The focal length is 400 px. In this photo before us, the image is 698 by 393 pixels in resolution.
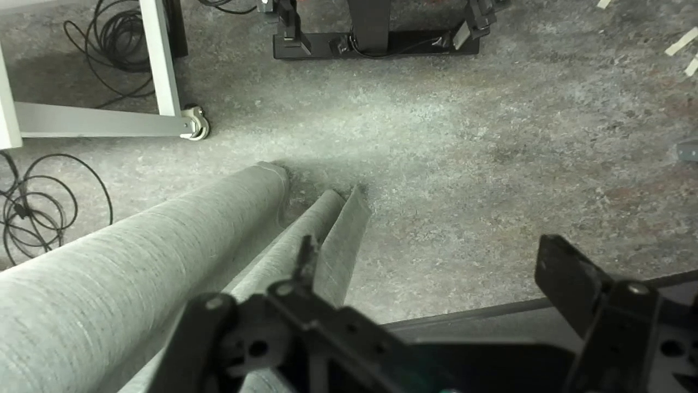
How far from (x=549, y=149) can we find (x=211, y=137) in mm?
1037

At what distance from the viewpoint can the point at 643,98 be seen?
1146mm

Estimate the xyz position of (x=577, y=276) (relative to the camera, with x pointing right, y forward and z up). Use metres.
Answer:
(0.074, 0.130, -0.025)

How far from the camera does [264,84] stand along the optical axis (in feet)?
4.046

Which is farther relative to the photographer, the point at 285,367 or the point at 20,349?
the point at 20,349

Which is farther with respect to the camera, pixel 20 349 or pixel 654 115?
pixel 654 115

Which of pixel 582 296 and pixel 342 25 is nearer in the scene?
pixel 582 296

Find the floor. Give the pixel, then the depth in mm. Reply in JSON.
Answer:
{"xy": [490, 179], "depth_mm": 1216}

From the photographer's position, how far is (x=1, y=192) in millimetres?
1365

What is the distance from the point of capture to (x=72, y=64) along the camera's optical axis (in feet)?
4.217

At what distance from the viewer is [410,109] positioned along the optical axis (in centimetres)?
120.3

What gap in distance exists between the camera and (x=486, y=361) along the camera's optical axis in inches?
3.65

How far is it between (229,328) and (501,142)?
1209 mm

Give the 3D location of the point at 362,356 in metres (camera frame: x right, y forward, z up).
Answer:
(0.002, 0.083, -0.033)

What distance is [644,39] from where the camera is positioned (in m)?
1.122

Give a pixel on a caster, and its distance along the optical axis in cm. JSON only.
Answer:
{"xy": [197, 122], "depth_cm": 121.0}

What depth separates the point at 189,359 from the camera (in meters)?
0.088

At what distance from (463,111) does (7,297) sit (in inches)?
43.80

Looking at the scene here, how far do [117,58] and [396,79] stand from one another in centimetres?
87.6
